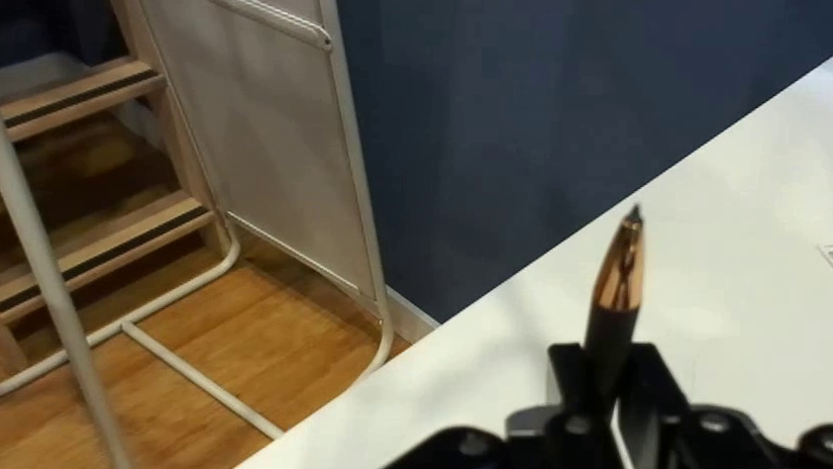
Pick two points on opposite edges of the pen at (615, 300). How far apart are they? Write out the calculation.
Actual size: about 1.0 cm
Endpoints: (591, 294), (640, 306)
Apparent size = sqrt((640 - 591)^2 + (306 - 294)^2) = 50 px
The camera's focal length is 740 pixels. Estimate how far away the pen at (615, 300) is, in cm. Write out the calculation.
Depth = focal length * actual size / apparent size = 740 * 1.0 / 50 = 14.8 cm
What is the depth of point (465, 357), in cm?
29.5
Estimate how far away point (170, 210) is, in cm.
138.9
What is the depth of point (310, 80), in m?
0.905
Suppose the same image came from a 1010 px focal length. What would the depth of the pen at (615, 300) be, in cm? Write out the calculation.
Depth = focal length * actual size / apparent size = 1010 * 1.0 / 50 = 20.2 cm
